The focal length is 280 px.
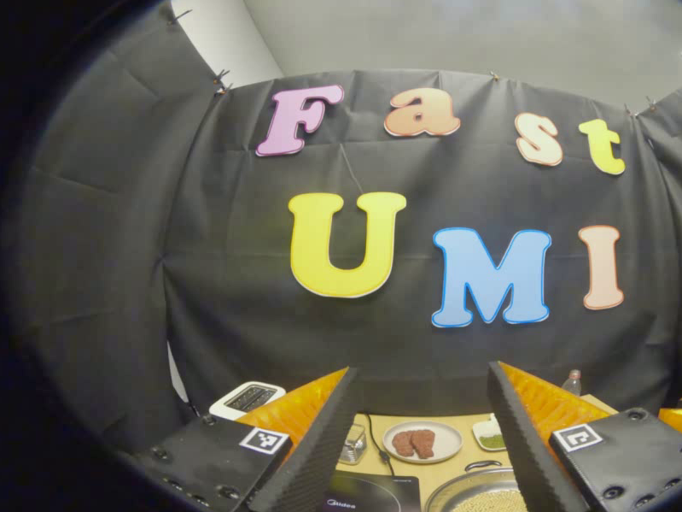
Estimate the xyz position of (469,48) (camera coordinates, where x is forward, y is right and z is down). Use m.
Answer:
(1.620, 0.992, -2.223)

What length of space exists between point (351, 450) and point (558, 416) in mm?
645

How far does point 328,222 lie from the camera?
2.804ft

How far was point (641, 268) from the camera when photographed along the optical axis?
1.791ft

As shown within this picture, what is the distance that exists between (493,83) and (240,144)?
1122mm

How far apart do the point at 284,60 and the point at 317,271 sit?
306.5 centimetres

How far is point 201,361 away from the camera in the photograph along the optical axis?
0.89 m

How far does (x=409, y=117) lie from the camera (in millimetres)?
868

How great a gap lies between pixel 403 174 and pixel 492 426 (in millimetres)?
956

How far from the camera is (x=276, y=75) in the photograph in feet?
8.05

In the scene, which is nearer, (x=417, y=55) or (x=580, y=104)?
(x=580, y=104)

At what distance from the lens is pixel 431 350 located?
0.73m

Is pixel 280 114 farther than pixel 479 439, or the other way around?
pixel 280 114

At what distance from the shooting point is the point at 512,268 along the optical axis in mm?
705

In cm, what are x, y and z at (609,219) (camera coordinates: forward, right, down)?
(62.5, 96.3, -15.5)

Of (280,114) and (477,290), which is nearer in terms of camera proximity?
(477,290)

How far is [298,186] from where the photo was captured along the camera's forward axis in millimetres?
903

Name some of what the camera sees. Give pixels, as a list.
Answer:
- small loop handle (479, 464)
- black induction cooktop (363, 507)
